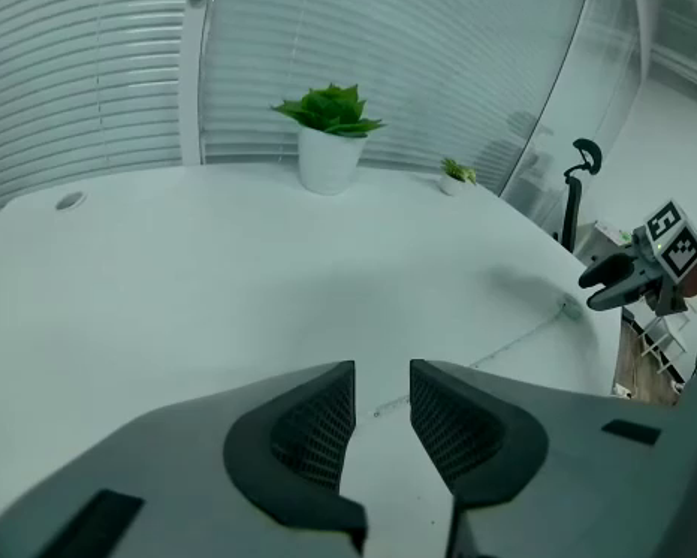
Operator: What is the depth value of the surface at column 458, row 189?
Robot: approximately 46.3 centimetres
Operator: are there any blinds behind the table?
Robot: yes, there are white blinds behind it.
Operator: Does the camera see the surface at column 283, row 368 at a greater distance than the surface at column 307, row 299? Answer yes or no.
Robot: no
Operator: Compute the depth of the tape at column 491, row 349 in camera coordinates.
Robot: approximately 20.4 centimetres
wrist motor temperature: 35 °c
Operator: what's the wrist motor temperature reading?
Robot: 35 °c
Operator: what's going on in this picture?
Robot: a gripper with dark textured fingers is held over a white table with two potted plants, with blinds behind it and another gripper off to the right.
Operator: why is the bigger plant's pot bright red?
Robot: it's not red, the bigger plant's pot is white.
Operator: How far is the surface at column 283, row 368 located from the tape at column 491, row 349?
Robot: approximately 19.9 centimetres
